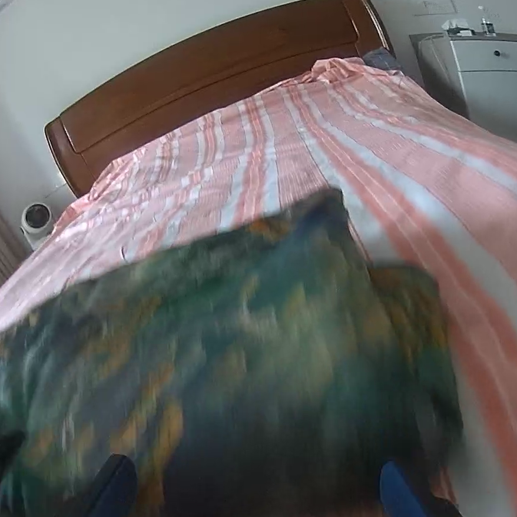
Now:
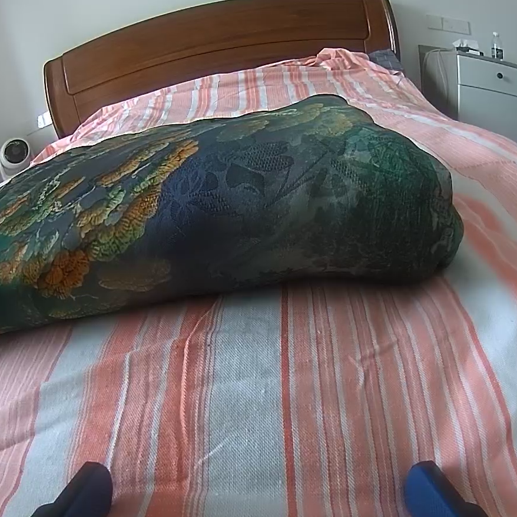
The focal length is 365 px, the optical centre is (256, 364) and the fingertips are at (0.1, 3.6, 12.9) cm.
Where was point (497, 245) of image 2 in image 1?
[508, 399]
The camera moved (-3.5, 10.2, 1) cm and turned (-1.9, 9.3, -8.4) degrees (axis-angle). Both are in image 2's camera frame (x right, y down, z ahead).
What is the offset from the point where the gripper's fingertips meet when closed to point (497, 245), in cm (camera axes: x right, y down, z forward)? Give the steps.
Same point in image 1: (508, 399)
Lens distortion: too large to triangulate
Estimated depth ≈ 17.0 cm
Right of the camera ≈ 14.0 cm
Down from the camera ≈ -6.9 cm
Offset = (right, down, depth) - fingertips = (14.0, -6.9, 17.0) - (0.1, 3.6, 12.9) = (13.9, -10.5, 4.1) cm
Between the fingers? no
